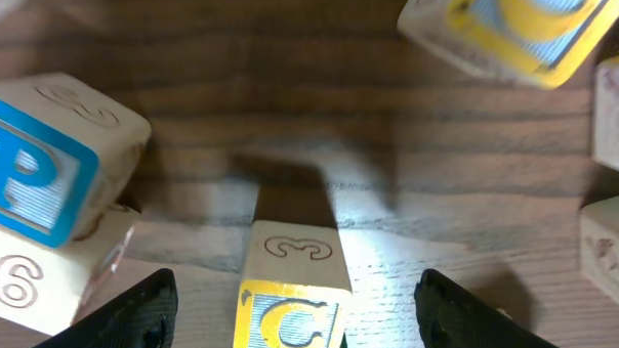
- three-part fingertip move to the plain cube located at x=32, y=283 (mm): left 66, then up 9, then back 7
